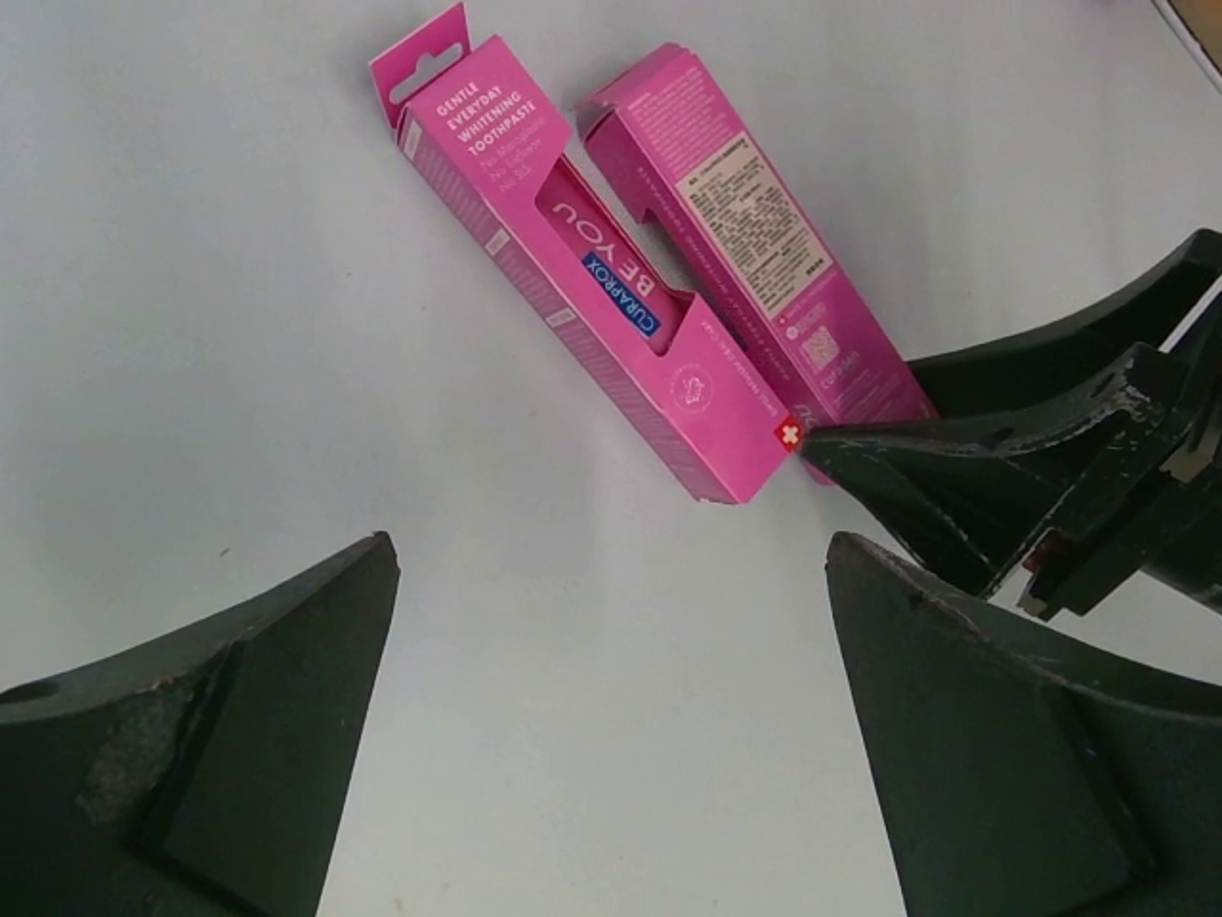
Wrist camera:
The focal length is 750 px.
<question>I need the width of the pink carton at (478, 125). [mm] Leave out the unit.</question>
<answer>38</answer>
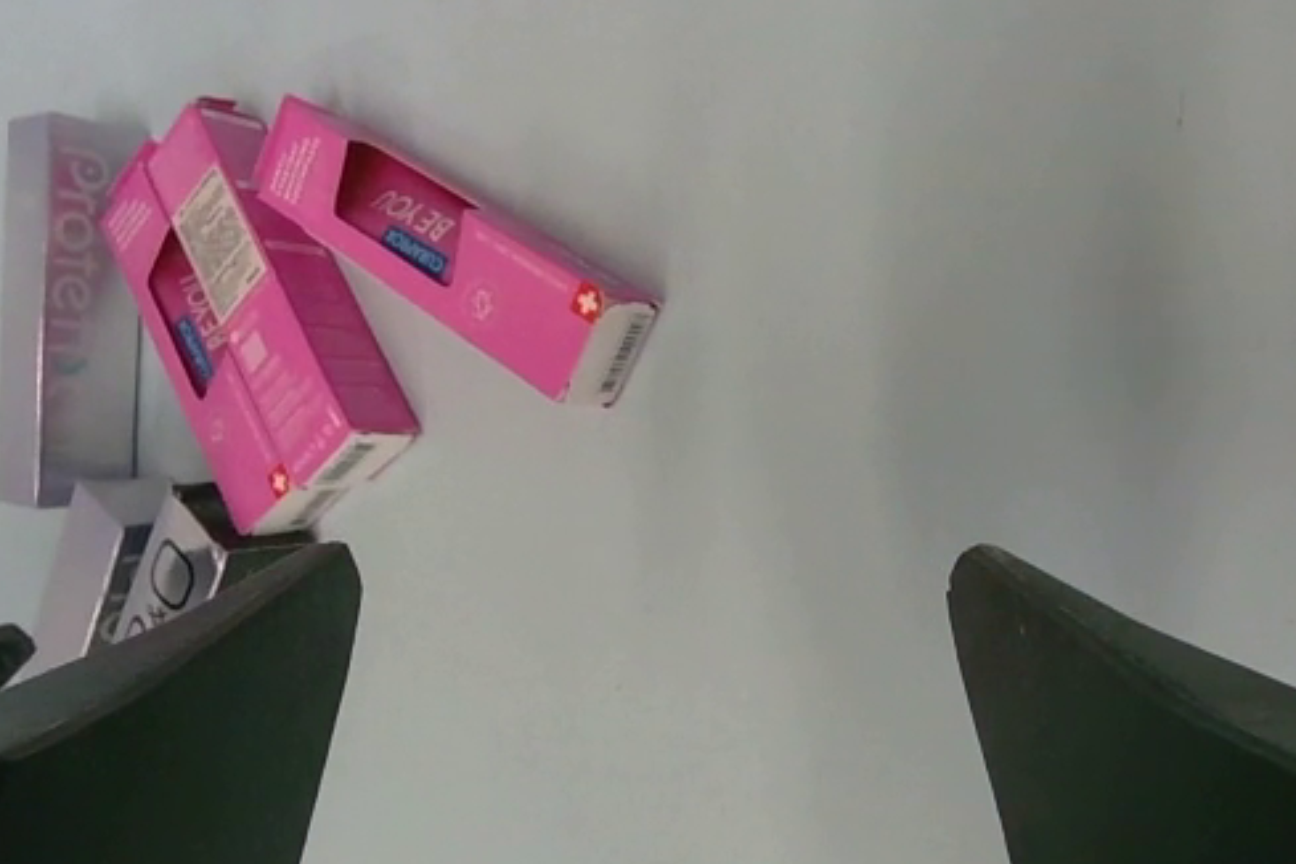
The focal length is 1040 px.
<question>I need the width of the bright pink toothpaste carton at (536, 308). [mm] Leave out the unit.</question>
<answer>38</answer>
